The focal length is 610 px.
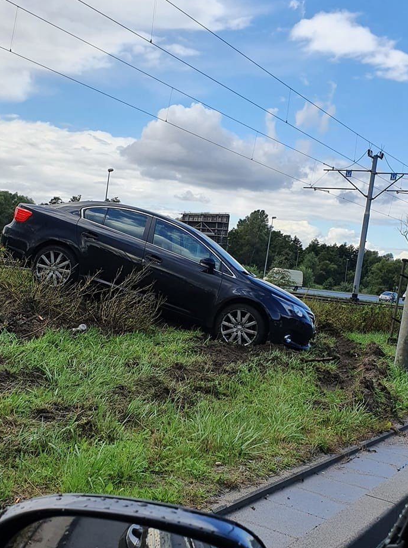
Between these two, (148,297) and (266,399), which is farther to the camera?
(148,297)

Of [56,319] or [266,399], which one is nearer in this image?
[266,399]

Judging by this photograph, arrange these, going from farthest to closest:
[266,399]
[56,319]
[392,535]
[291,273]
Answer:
[291,273] → [56,319] → [266,399] → [392,535]

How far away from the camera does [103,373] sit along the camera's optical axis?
5479 mm

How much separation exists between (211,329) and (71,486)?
5.63 m

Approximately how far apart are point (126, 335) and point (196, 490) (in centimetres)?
403

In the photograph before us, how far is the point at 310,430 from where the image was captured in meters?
5.35

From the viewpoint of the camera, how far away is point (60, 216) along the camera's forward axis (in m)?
8.80

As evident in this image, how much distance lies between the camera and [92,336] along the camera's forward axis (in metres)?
6.94

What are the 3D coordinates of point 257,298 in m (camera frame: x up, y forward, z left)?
(-0.35, 8.58, -0.75)

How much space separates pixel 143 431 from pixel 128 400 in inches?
25.6

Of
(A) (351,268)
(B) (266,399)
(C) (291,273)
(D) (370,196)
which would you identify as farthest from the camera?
(A) (351,268)

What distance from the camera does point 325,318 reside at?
522 inches

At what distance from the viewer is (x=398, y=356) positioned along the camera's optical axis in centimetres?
895

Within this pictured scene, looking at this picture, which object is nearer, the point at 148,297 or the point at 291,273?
the point at 148,297

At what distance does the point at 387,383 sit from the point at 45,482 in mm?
5719

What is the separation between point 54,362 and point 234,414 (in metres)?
1.70

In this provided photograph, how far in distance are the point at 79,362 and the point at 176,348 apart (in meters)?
1.81

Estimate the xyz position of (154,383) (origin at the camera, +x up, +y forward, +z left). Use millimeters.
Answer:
(-1016, 5566, 453)

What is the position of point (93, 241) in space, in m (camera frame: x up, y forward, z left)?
(0.46, 8.69, 1.58)

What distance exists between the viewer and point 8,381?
15.8ft

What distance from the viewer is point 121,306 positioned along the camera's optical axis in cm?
759

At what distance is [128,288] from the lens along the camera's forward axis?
796 centimetres
